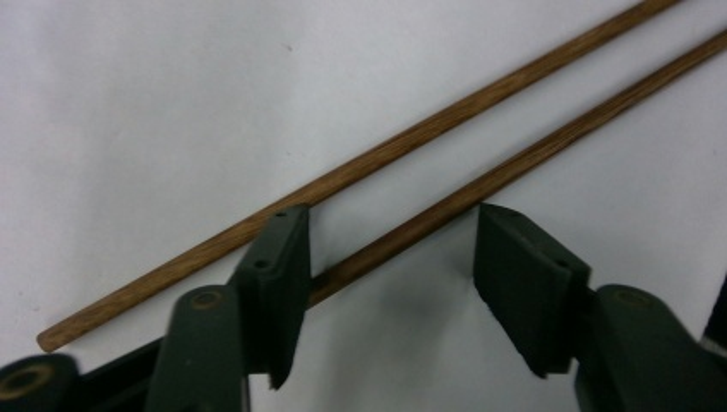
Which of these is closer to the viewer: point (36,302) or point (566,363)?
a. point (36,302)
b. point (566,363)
b. point (566,363)
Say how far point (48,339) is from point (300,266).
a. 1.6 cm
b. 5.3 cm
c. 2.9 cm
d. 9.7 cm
d. 9.7 cm
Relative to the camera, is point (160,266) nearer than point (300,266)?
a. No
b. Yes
a. No
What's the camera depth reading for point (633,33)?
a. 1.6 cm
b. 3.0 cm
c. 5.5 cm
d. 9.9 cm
d. 9.9 cm
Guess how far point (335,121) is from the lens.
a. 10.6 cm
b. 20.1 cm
a. 10.6 cm
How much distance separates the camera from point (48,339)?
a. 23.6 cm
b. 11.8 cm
b. 11.8 cm
